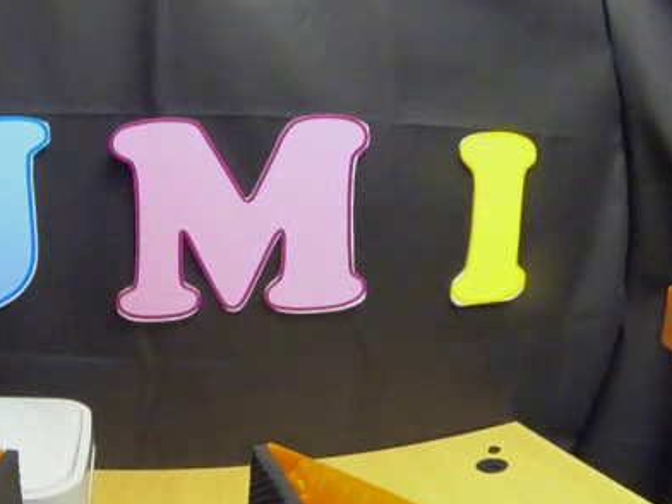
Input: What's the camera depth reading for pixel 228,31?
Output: 70.4cm
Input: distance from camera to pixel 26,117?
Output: 61.1cm
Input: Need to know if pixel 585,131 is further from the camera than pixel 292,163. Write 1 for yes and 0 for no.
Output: 1
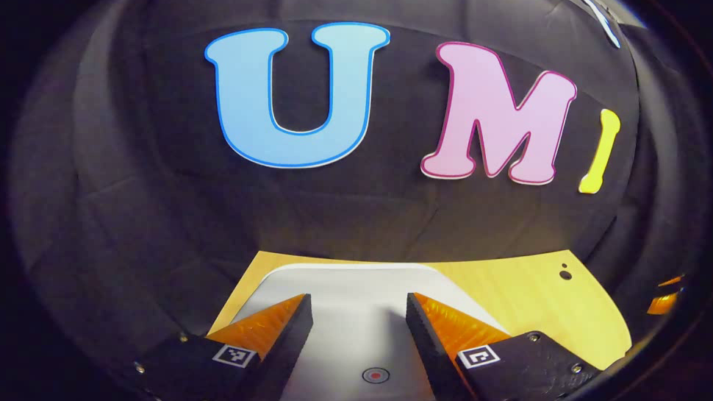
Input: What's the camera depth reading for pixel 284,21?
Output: 27.3cm
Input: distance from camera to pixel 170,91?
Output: 31.6cm
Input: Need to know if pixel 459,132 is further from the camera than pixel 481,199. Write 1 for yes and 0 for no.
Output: 0
